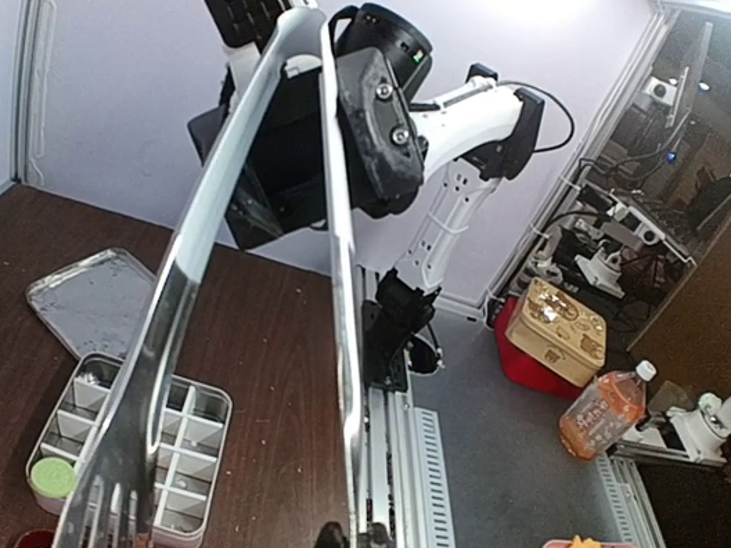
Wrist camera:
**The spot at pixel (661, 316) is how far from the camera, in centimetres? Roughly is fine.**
274 cm

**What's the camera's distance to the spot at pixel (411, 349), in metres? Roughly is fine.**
0.78 m

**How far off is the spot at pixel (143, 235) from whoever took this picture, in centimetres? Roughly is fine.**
74 cm

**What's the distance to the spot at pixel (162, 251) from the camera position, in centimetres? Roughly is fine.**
74 cm

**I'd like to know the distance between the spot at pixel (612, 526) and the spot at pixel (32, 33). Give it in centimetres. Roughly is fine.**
130 cm

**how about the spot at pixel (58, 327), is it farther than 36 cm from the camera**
yep

